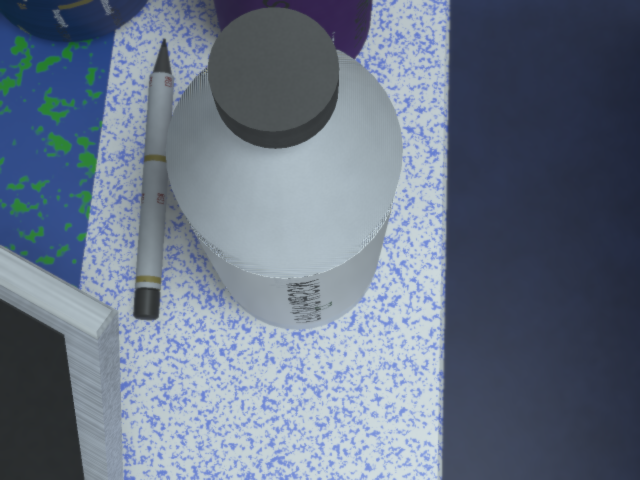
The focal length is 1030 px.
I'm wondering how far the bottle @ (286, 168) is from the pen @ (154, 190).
Just about 18.0 cm.
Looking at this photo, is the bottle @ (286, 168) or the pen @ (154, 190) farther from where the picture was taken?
The pen lies farther out.
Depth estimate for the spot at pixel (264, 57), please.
Close to 23.5 cm.
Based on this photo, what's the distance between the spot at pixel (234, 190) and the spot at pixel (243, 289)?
Estimated: 8.9 cm.
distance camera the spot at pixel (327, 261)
About 29.4 cm from the camera.
